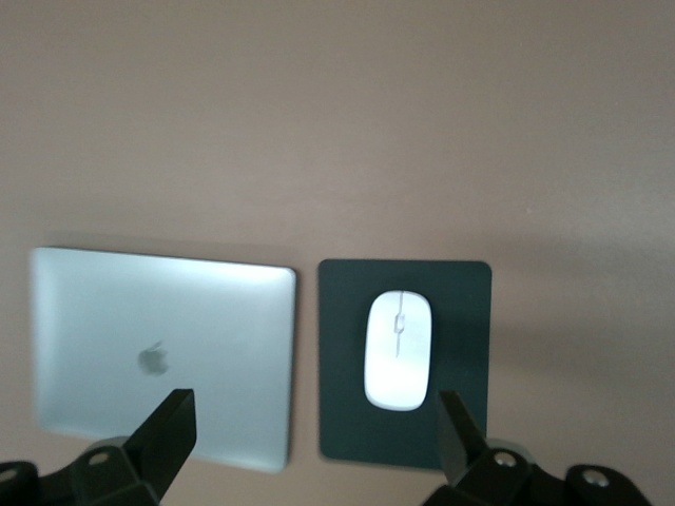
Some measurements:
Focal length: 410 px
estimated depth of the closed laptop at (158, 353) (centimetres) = 43
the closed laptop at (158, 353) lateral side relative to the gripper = left
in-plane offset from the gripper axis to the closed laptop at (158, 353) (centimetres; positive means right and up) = [-18, -6]
